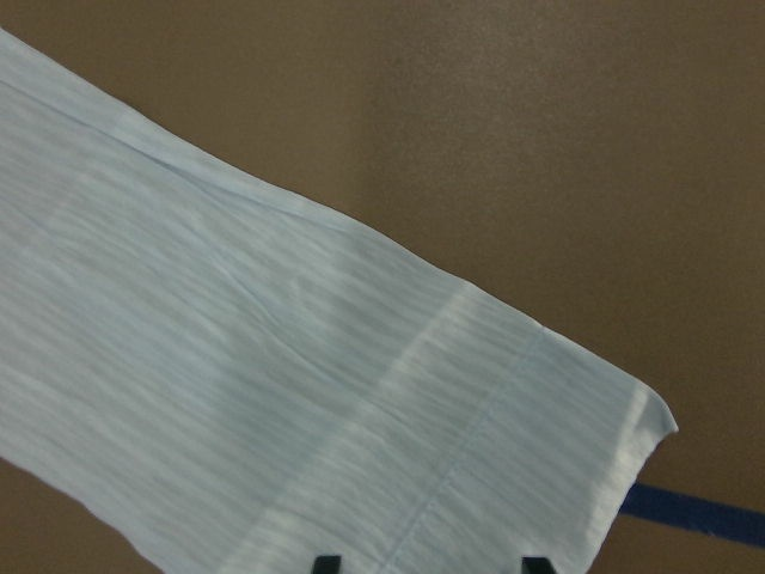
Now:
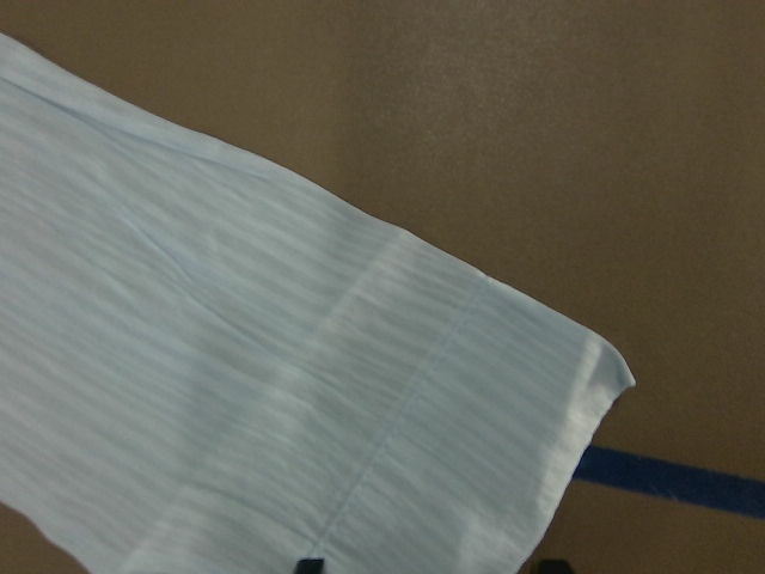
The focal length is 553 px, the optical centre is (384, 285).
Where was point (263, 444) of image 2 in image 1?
[338, 472]
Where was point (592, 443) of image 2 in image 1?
[636, 482]
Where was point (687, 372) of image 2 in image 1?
[725, 419]
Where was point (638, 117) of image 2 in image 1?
[683, 186]
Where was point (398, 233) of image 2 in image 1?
[463, 285]
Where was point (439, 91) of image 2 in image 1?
[502, 158]
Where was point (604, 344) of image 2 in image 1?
[650, 393]
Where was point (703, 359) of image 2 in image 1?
[739, 408]
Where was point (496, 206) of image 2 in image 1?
[552, 263]
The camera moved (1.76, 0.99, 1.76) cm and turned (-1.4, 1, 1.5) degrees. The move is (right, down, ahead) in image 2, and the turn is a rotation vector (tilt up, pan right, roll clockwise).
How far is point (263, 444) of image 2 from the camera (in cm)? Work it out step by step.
Same point in image 1: (338, 472)
Lens distortion: small
Corrected for the turn = (338, 472) rotated by (1.4, -1, -1.5) degrees = (333, 459)
Shift in x = 333 - 263 = 70 px
Pixels from centre = 333 - 384 = -51 px
Depth = (focal length * move right - pixels from centre * move ahead) / shift = (553 * 1.76 - (-51) * 1.76) / 70 = (973.28 - (-89.76)) / 70 = 1063.04 / 70 = 15.2 cm
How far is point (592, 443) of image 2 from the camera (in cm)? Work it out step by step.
Same point in image 1: (636, 482)
Lens distortion: small
Corrected for the turn = (636, 482) rotated by (1.4, -1, -1.5) degrees = (627, 459)
Shift in x = 627 - 592 = 35 px
Pixels from centre = 627 - 384 = 243 px
Depth = (focal length * move right - pixels from centre * move ahead) / shift = (553 * 1.76 - 243 * 1.76) / 35 = (973.28 - 427.68) / 35 = 545.6 / 35 = 15.6 cm
